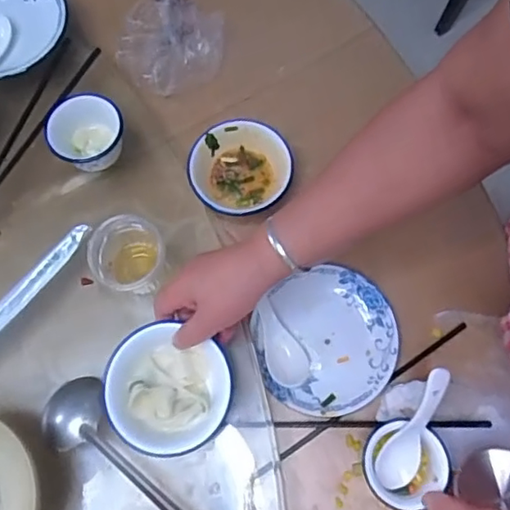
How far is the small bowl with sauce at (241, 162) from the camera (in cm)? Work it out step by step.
Edges: (187, 167), (294, 167)
Physical size: about 12.2 cm
Apparent size = 294 - 187 = 107 px
Focal length: about 570 px
Depth = focal length * physical size / apparent size = 570 * 12.2 / 107 = 65.0 cm
